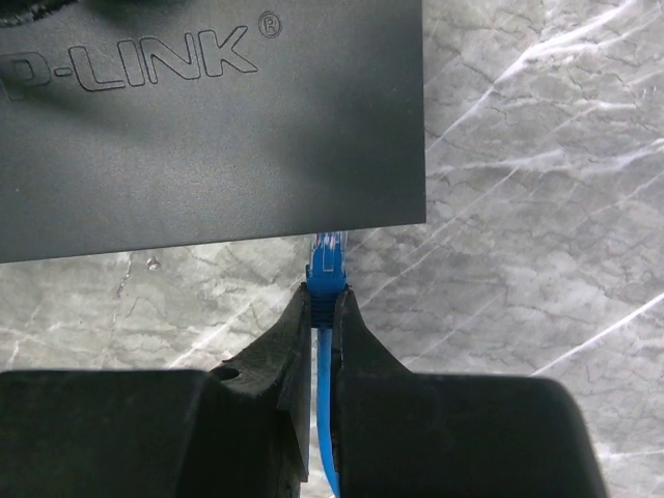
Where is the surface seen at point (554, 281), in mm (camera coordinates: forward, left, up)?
(151, -80, -13)

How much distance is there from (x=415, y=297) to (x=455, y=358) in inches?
1.37

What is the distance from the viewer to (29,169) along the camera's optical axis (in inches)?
4.39

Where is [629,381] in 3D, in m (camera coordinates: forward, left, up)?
(0.171, -0.123, -0.057)

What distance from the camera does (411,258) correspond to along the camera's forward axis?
0.148 metres

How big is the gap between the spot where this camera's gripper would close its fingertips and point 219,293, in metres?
0.041

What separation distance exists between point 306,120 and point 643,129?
107 millimetres

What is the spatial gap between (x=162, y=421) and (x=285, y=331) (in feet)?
0.227

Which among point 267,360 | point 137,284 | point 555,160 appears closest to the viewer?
point 267,360

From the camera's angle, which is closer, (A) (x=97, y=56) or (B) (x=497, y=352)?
(A) (x=97, y=56)

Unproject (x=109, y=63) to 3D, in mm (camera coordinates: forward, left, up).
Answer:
(104, 59, 47)

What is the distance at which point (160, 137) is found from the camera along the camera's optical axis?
0.363 ft

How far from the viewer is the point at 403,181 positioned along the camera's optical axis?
11.7 cm

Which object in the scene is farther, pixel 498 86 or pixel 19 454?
pixel 498 86

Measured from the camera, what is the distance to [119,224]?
119 millimetres

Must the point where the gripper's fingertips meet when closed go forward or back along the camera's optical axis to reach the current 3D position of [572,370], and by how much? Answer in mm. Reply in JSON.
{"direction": "forward", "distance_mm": 20}

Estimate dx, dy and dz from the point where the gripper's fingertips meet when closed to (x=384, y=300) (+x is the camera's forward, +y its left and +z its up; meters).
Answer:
(0.006, -0.022, -0.002)

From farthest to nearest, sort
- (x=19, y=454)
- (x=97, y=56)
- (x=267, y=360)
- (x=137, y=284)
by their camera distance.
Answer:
1. (x=137, y=284)
2. (x=97, y=56)
3. (x=267, y=360)
4. (x=19, y=454)

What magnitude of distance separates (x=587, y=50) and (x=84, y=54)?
0.139 meters

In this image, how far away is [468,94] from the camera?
124mm

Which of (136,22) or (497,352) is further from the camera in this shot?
(497,352)

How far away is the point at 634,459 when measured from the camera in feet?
0.626

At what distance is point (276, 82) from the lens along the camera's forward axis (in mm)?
107

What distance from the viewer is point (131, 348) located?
166 millimetres

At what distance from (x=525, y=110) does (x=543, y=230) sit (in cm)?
4.3

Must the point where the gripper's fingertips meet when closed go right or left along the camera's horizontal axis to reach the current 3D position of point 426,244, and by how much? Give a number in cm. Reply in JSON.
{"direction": "right", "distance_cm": 3.6}

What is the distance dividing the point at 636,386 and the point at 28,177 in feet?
0.771
